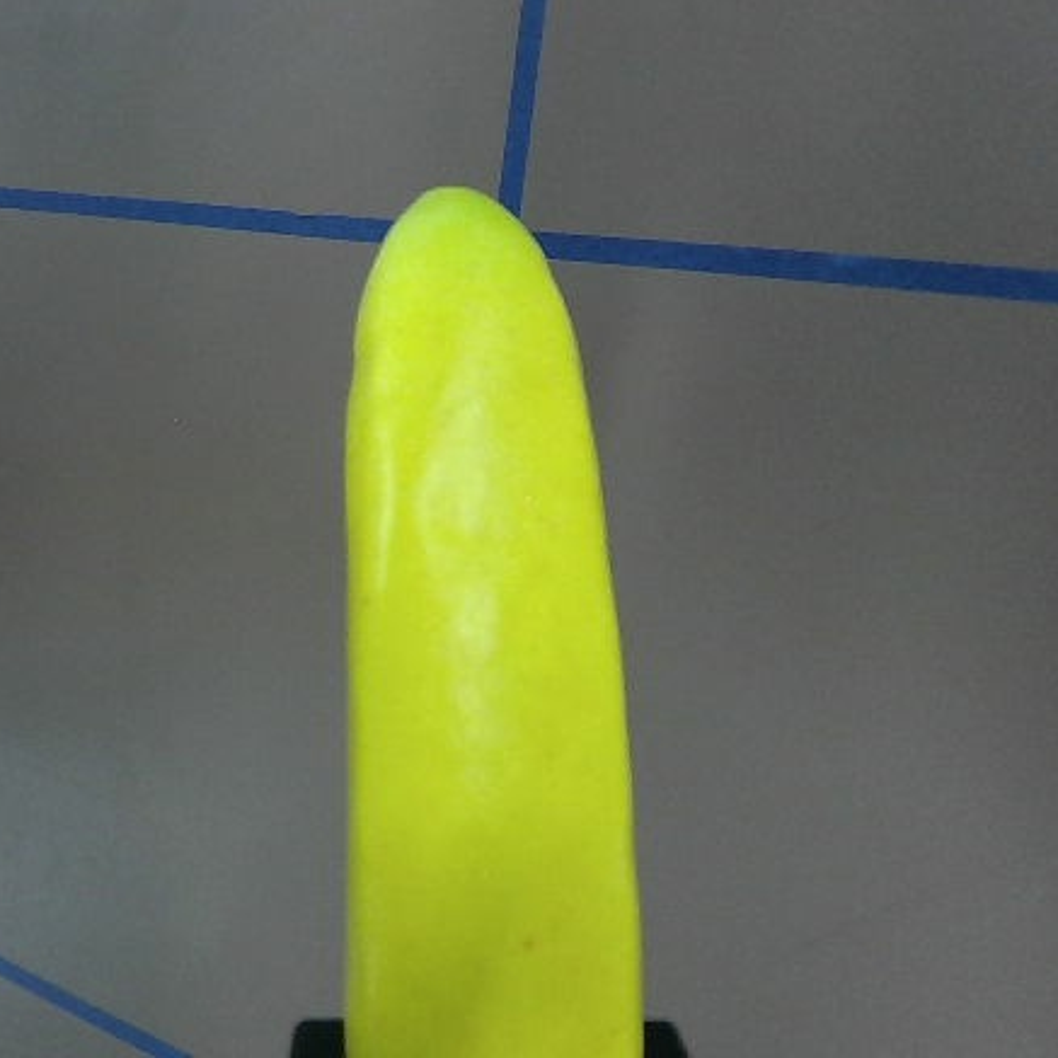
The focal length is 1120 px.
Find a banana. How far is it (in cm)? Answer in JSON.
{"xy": [492, 829], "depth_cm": 12.7}
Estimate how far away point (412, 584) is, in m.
0.138
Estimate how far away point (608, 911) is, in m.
0.129
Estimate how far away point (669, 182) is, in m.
0.409
